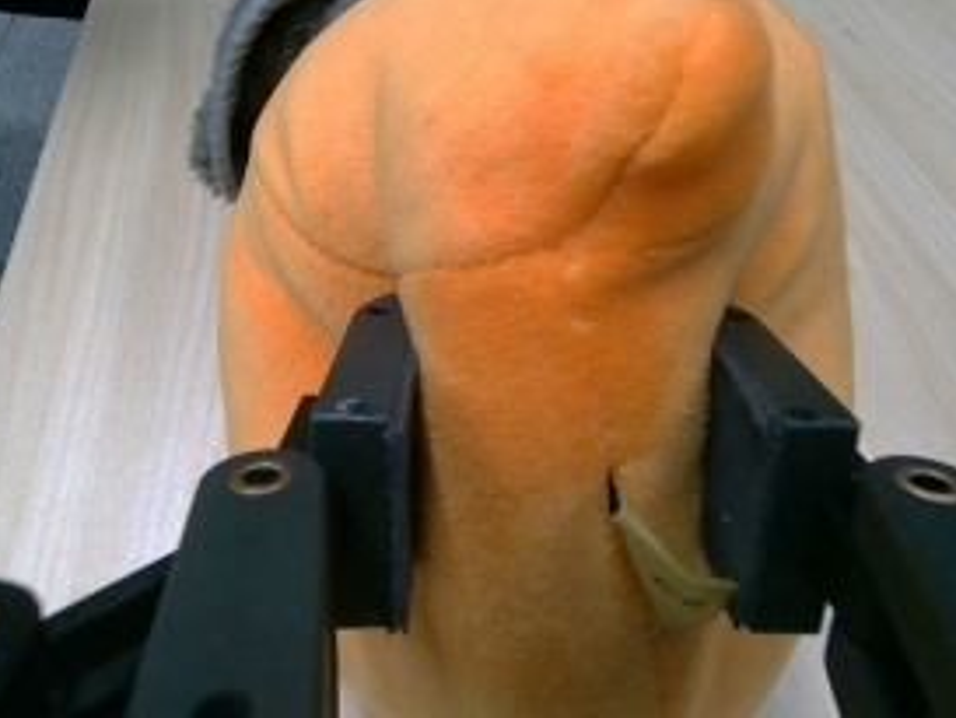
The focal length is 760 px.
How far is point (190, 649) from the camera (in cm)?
5.0
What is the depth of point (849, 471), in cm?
7.3
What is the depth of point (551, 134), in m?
0.080
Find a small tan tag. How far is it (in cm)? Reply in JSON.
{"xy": [667, 565], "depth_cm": 8.1}
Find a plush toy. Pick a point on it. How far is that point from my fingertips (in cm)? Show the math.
Where the fingertips would meet: at (532, 342), depth: about 11.2 cm
Plush toy: at (555, 229), depth: about 8.1 cm
Forward = object depth - fingertip depth = 8.1 - 11.2 = -3.1 cm
Right of the fingertips: about 0.0 cm
Down from the fingertips: about -1.4 cm
Distance = sqrt(forward^2 + right^2 + down^2) = sqrt((-3.1)^2 + 0.0^2 + (-1.4)^2) = 3.4 cm
